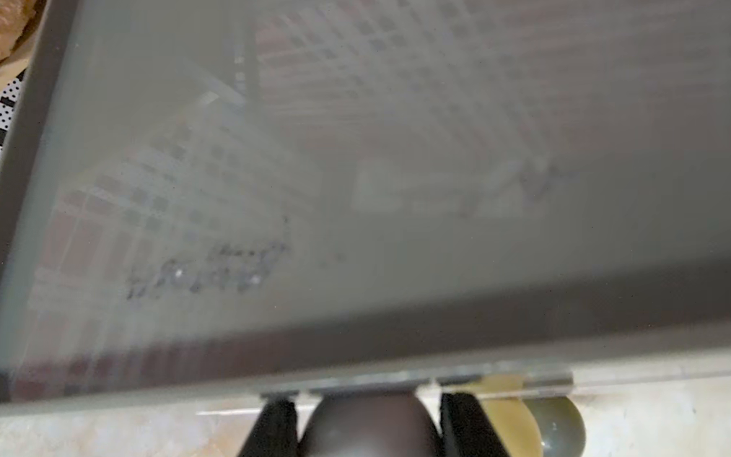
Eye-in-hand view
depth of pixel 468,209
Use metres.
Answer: Around 0.067 m
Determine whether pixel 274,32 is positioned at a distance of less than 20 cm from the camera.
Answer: Yep
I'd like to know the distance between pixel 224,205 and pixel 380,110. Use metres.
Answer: Around 0.035 m
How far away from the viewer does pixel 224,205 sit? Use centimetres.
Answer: Around 9.3 cm
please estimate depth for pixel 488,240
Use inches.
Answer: Around 2.5 in
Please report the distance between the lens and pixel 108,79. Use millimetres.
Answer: Around 133 mm
